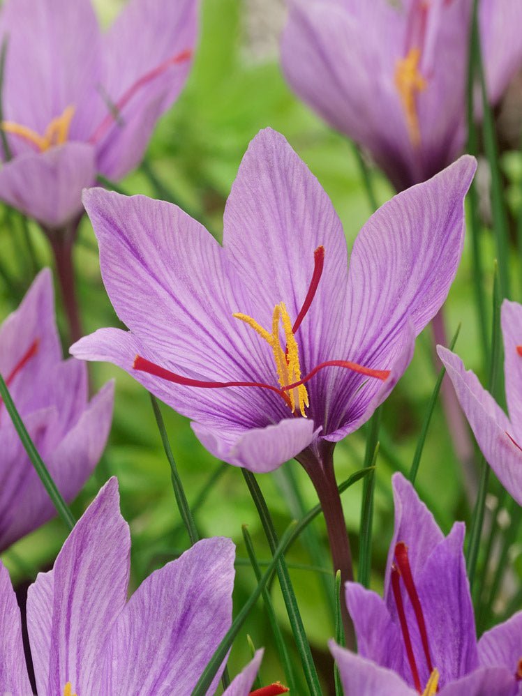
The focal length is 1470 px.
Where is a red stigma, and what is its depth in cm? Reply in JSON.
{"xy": [413, 597], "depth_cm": 24.8}
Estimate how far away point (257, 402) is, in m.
0.29
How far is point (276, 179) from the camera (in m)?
0.28
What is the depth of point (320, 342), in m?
0.29
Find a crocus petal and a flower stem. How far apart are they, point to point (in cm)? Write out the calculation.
Crocus petal: at (259, 444), depth ≈ 24.3 cm
Flower stem: at (332, 522), depth ≈ 27.0 cm
Gap in the image plane ≈ 2.1 cm
Depth gap = 27.0 - 24.3 = 2.7 cm
Total distance = sqrt(gap in the image plane^2 + depth gap^2) = sqrt(2.1^2 + 2.7^2) = 3.4 cm
